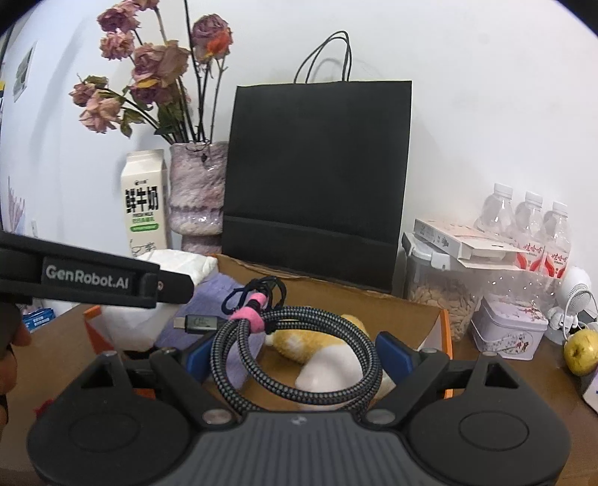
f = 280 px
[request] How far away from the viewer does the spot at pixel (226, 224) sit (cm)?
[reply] That's 40.2 centimetres.
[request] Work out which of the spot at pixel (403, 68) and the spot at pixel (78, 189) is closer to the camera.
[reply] The spot at pixel (403, 68) is nearer.
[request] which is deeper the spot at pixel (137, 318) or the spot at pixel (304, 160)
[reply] The spot at pixel (304, 160) is more distant.
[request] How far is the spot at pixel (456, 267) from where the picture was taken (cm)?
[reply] 28.9 centimetres from the camera.
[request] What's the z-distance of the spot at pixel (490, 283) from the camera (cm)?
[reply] 34.6 centimetres.
